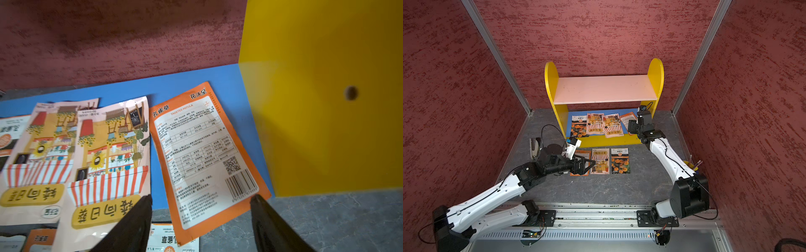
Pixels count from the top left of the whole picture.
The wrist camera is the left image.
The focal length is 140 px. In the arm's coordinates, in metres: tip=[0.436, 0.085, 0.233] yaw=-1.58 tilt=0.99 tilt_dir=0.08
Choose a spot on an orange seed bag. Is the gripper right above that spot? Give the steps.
Orange seed bag: pixel (203, 148)
Going straight down, the gripper lands at: (208, 206)
Offset right in the picture ≈ -0.006 m
Offset up in the picture ≈ 0.063 m
Picture right, in the arm's axes = (cos(yaw), sin(yaw)) = (cos(-1.58), sin(-1.58)) = (-0.009, -1.000)
Picture up, in the arm's axes = (-sin(yaw), cos(yaw)) = (1.000, -0.009)
Move = offset right × picture right + offset up × picture up = -0.006 × (-0.009, -1.000) + 0.063 × (1.000, -0.009) = (0.063, 0.005) m
Goal = tip + move = (0.436, 0.085) + (0.063, 0.005) = (0.499, 0.090) m
Length of the move = √(0.063² + 0.005²) = 0.063 m
Lined up (within 0.02 m)? 0.063 ≥ 0.02, so no
